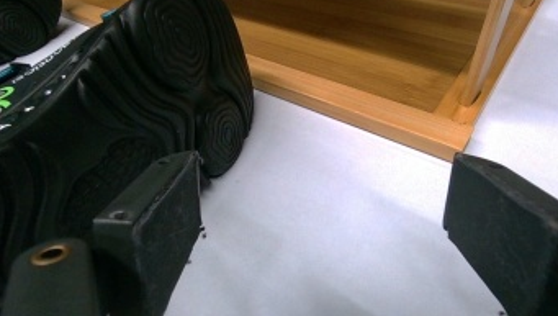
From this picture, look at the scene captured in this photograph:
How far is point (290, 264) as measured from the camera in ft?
0.476

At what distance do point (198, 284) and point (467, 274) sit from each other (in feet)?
0.341

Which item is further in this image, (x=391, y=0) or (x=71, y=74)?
(x=391, y=0)

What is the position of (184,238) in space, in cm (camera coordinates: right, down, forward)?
(-2.2, 1.9, 8.5)

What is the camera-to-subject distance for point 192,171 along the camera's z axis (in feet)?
0.298

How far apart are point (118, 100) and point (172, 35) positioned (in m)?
0.034

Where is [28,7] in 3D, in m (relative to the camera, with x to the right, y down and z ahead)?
(-0.201, -0.121, 0.285)

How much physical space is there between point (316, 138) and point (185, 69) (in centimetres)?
8.1

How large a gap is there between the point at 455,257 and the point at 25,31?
0.344 meters

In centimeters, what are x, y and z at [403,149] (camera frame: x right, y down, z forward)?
(6.3, -0.4, 18.0)

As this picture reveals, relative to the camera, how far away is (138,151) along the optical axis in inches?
5.17

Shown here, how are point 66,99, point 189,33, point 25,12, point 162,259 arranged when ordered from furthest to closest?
point 25,12 → point 189,33 → point 66,99 → point 162,259

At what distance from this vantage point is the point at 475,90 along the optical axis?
18.0cm

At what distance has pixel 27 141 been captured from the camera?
10.1cm

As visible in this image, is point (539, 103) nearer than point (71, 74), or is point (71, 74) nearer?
point (71, 74)

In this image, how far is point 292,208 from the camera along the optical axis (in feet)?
0.537

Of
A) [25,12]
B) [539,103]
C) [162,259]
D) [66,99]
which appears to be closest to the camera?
[162,259]

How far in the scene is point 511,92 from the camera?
201 millimetres

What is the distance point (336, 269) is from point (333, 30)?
188mm

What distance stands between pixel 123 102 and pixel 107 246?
0.232ft

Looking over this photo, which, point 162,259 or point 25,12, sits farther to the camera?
point 25,12

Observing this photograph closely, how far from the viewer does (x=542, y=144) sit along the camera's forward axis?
17.2 cm

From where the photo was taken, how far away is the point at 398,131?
0.179 m
